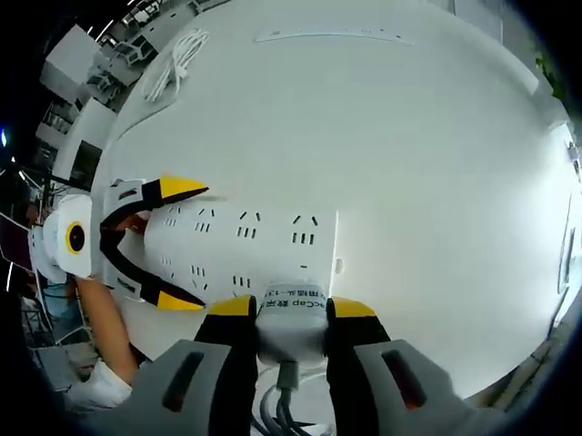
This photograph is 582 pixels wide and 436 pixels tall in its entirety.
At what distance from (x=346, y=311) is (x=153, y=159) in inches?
12.64

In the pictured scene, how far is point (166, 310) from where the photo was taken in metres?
0.195

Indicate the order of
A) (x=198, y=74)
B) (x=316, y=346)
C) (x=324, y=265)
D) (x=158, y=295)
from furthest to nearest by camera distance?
(x=198, y=74) → (x=158, y=295) → (x=324, y=265) → (x=316, y=346)

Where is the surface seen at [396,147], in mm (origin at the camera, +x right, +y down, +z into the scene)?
(107, -75, 167)

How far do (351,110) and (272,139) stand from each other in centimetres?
9.5

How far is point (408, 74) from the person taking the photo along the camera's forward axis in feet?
0.571

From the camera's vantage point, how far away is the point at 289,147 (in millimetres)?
190

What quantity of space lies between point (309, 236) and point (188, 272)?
12.2cm

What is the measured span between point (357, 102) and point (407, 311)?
0.747 feet

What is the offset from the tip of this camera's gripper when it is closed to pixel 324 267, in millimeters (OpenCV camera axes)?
(13, -19, 15)

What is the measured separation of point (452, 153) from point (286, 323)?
0.763 ft

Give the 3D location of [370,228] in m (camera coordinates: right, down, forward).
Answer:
(0.070, 0.007, 0.163)

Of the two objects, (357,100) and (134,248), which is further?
(134,248)

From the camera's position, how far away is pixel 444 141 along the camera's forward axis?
156 mm

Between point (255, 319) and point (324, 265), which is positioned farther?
point (324, 265)

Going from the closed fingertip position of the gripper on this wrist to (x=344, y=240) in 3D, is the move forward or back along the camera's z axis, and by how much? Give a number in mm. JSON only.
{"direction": "forward", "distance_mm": 39}

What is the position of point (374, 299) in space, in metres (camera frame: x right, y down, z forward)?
(0.074, 0.071, 0.153)

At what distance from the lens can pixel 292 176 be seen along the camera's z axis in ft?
0.605

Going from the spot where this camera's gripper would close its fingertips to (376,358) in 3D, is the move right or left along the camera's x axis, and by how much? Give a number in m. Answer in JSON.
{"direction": "right", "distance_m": 0.019}

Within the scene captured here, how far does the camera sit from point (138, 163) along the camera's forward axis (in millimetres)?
247

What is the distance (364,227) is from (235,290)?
128 mm

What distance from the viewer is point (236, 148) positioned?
20.3 cm

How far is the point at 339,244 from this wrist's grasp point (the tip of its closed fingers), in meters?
0.060

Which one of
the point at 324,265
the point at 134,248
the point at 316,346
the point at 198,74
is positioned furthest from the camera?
the point at 198,74

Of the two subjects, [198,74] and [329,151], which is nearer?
[329,151]

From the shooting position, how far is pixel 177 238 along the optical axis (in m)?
0.167

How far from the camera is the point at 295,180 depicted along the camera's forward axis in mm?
183
